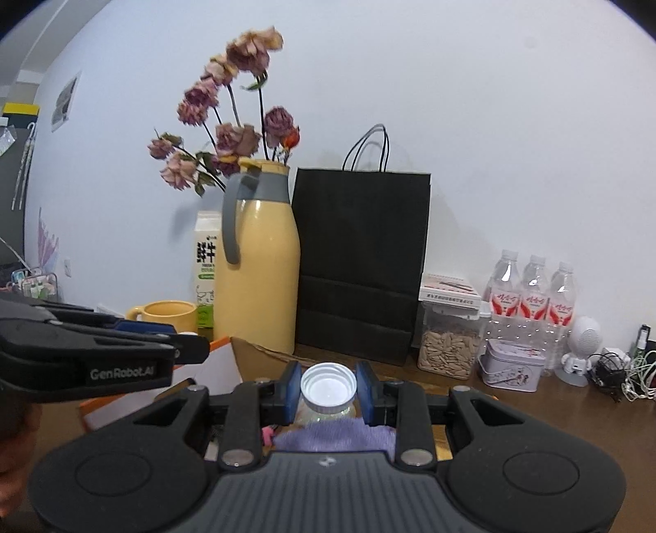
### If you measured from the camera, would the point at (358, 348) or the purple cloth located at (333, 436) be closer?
the purple cloth located at (333, 436)

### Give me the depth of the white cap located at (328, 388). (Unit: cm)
about 12.1 cm

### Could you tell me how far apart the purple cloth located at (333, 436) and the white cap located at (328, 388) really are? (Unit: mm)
about 98 mm

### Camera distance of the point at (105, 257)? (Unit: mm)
about 964 mm

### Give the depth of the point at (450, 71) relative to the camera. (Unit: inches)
about 18.9 in

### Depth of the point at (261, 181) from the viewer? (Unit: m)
about 0.425 m

